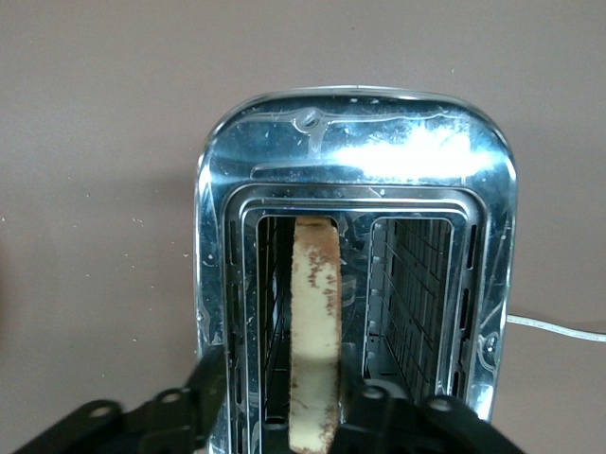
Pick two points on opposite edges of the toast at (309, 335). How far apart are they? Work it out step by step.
Actual span ≈ 1.9 cm
Opposite edges: (291, 335), (340, 335)
Span in pixels = 340 − 291 = 49 px
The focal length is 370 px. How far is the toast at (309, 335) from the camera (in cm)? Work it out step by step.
Distance from the camera = focal length × actual span ÷ span in pixels = 370 × 1.9 ÷ 49 = 14.3 cm
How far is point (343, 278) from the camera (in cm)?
17.5
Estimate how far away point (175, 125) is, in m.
0.333
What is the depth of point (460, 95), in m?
0.322
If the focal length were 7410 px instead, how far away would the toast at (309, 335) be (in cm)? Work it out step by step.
Distance from the camera = focal length × actual span ÷ span in pixels = 7410 × 1.9 ÷ 49 = 287.3 cm
